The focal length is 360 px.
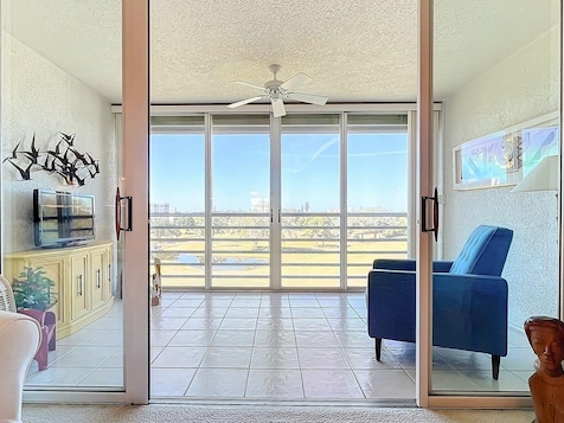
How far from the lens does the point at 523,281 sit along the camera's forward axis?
7.70 feet

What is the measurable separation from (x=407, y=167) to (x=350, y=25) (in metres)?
2.46

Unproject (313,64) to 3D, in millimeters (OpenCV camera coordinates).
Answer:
(308, -1473, 3628)

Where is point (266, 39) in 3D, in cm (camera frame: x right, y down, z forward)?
(-14, -148, 311)

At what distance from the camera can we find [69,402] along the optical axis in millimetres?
1848

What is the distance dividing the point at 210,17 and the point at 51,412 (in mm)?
2789

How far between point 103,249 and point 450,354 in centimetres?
252

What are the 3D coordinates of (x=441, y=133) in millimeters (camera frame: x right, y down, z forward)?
(1762, -867, 4053)

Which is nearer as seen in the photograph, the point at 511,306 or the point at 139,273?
the point at 139,273

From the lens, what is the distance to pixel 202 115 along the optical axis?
4.93 meters

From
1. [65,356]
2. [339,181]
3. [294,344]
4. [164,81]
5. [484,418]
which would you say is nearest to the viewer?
[484,418]

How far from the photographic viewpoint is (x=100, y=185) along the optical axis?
268cm

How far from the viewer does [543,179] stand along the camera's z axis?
7.02 feet

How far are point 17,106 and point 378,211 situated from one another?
411cm

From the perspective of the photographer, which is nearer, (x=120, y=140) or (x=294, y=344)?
(x=120, y=140)

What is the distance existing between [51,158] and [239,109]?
103 inches

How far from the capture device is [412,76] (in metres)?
3.95

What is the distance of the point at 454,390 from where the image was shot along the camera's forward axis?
194 centimetres

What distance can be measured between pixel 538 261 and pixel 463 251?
1.72 feet

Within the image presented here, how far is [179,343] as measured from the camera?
283 cm

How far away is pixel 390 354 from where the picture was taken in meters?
2.67

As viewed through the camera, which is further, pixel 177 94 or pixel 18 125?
pixel 177 94

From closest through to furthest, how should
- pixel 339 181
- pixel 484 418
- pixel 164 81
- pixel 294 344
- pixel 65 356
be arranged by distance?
pixel 484 418
pixel 65 356
pixel 294 344
pixel 164 81
pixel 339 181
